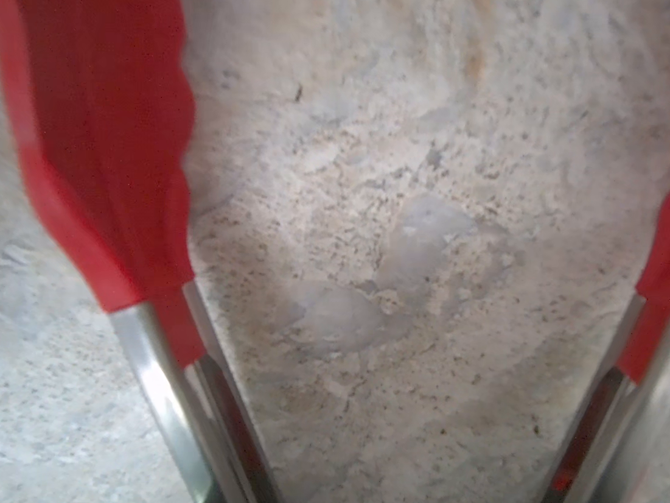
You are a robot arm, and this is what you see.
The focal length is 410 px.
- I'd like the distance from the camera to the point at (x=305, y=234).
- 8.9 centimeters
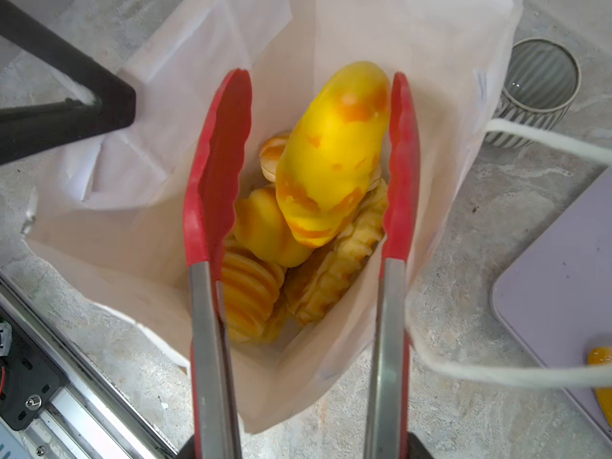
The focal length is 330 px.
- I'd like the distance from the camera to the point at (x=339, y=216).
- 21.0 centimeters
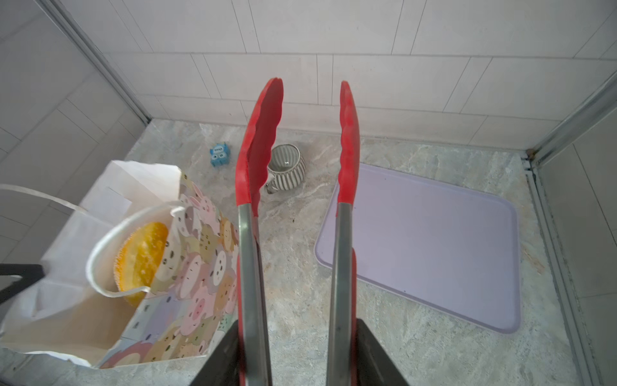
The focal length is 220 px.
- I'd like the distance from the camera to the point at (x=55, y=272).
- 24.5 centimeters
